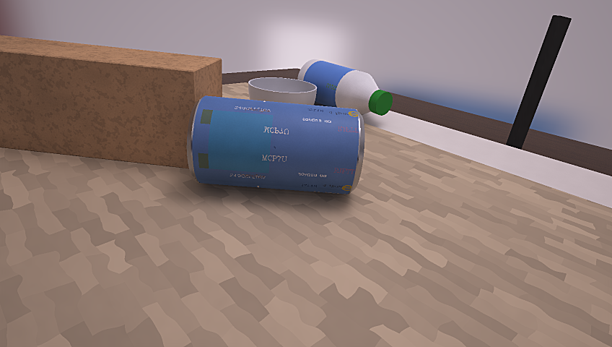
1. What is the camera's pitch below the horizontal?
Approximately 26 deg
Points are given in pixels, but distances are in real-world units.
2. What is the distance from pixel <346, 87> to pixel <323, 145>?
Approximately 23.3 cm
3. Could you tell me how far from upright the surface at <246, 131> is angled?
Approximately 35 deg
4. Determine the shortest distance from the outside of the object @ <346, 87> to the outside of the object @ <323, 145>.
Approximately 14.7 cm
